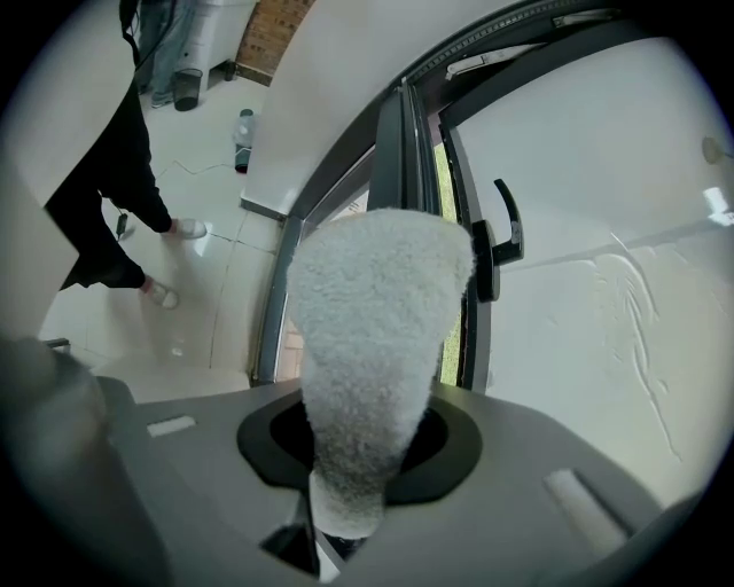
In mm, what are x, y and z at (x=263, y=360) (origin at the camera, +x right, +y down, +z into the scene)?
(-491, 328, 714)

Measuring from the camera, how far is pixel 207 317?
0.658 m

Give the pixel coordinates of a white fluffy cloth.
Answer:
(375, 326)

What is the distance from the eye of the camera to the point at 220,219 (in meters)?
0.703

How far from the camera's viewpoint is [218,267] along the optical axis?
70.3 centimetres

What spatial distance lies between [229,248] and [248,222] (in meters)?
0.170

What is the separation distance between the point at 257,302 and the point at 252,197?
532 mm

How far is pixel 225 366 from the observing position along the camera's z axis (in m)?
0.686

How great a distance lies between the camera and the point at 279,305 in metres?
0.781

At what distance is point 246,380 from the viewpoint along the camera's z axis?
739mm

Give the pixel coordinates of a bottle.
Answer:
[243, 135]

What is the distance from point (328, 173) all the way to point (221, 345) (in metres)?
0.920

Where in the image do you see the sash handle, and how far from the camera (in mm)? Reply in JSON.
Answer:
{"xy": [508, 248], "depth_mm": 165}

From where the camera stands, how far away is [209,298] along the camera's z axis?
67.0cm

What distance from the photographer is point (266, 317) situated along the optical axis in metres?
0.744

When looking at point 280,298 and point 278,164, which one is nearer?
point 278,164

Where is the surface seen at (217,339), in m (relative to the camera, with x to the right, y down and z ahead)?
(-0.738, 0.240, 0.679)

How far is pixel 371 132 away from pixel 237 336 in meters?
1.015

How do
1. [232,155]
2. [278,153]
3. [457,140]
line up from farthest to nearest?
[232,155] → [278,153] → [457,140]

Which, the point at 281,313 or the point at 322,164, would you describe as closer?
the point at 322,164
